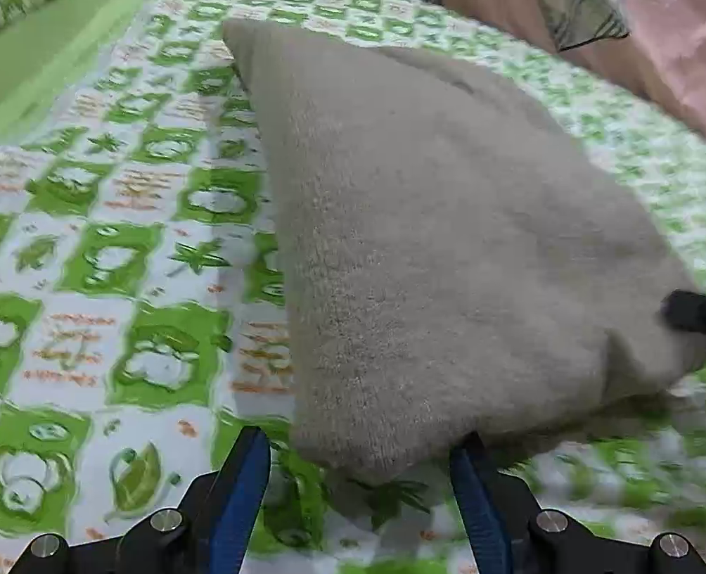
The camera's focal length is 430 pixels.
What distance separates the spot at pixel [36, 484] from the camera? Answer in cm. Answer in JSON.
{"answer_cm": 9.9}
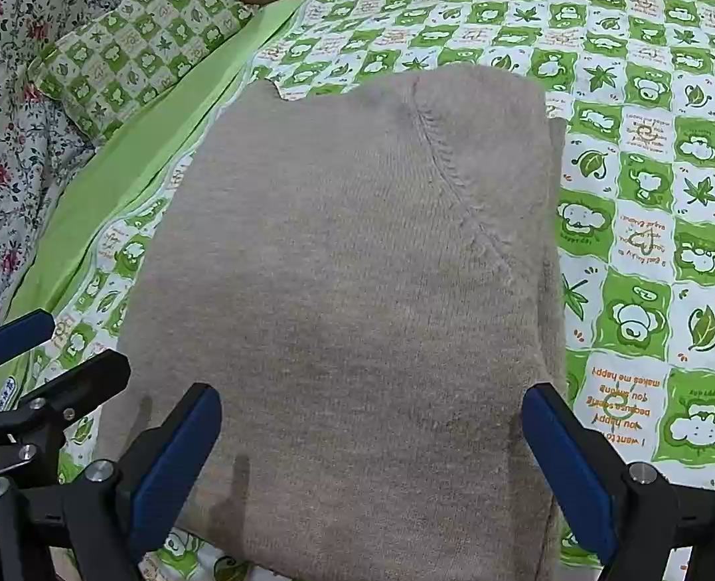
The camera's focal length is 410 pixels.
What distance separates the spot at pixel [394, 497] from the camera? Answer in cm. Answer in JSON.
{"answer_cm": 13.1}
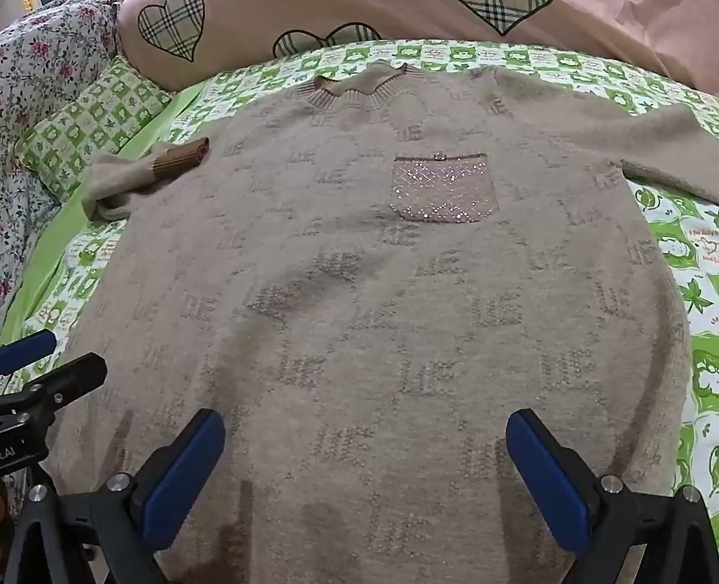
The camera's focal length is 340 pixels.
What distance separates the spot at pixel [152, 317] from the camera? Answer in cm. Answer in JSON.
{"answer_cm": 22.2}
